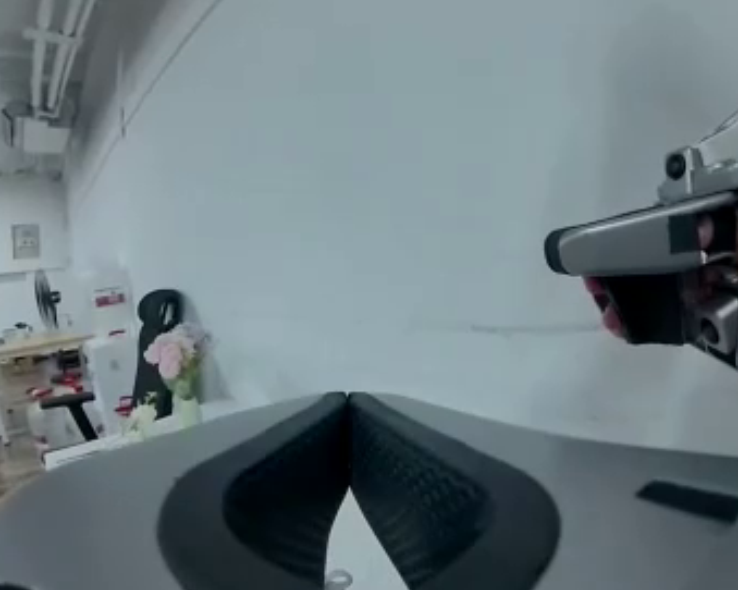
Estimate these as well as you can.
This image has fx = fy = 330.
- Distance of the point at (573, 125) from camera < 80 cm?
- Yes
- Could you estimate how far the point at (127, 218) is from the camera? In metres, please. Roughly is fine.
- 1.61 m
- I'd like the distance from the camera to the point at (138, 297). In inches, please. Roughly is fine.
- 65 in
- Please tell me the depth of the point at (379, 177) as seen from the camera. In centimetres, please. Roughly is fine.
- 57 cm
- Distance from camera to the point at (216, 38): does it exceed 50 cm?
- Yes
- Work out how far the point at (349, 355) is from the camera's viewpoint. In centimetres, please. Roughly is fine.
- 70 cm
